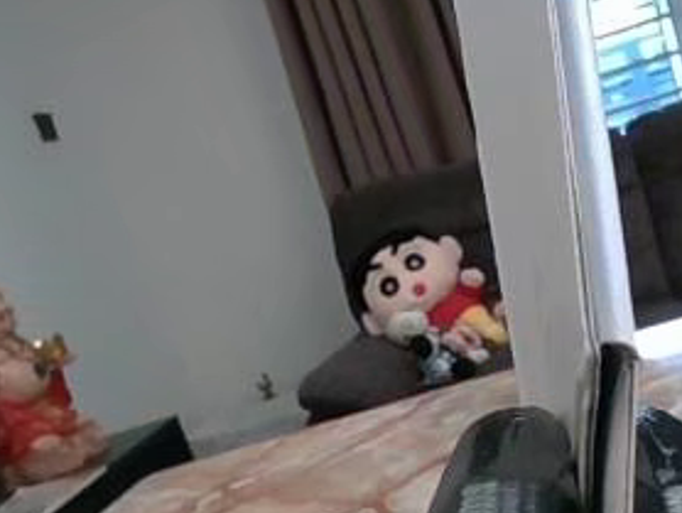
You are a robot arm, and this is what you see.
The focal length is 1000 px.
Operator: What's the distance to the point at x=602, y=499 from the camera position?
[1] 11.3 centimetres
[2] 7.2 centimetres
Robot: [2] 7.2 centimetres
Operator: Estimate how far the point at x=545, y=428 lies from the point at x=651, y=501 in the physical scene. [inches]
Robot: 0.5 inches
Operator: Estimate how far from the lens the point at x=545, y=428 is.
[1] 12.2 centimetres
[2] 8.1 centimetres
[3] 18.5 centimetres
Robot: [2] 8.1 centimetres
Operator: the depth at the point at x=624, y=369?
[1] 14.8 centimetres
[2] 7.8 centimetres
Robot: [2] 7.8 centimetres
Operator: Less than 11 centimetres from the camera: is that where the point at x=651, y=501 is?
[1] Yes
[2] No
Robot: [1] Yes
